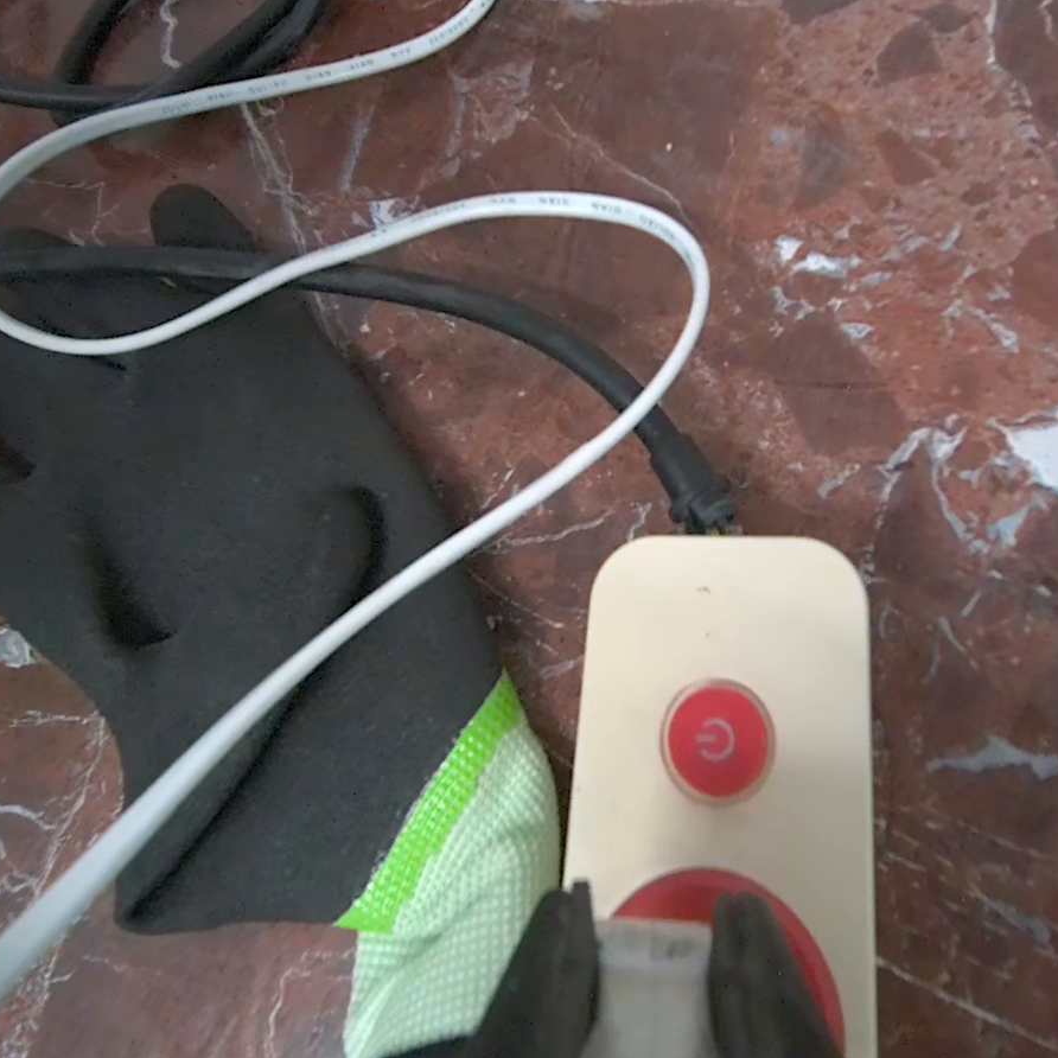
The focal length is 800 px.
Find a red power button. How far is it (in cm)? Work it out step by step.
Position in the image: (716, 741)
Edge pixels: (663, 731), (772, 749)
Span in the image = sqrt((772 - 663)^2 + (749 - 731)^2) = 110 px
Physical span: about 1.7 cm
Depth = focal length * physical span / span in the image = 800 * 1.7 / 110 = 12.4 cm
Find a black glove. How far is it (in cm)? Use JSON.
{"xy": [176, 490], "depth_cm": 18.4}
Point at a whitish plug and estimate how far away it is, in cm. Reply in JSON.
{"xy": [644, 1034], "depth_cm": 7.6}
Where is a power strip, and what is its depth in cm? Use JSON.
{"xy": [724, 614], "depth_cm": 12.9}
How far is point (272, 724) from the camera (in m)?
0.154
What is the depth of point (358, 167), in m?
0.223
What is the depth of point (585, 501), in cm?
17.3
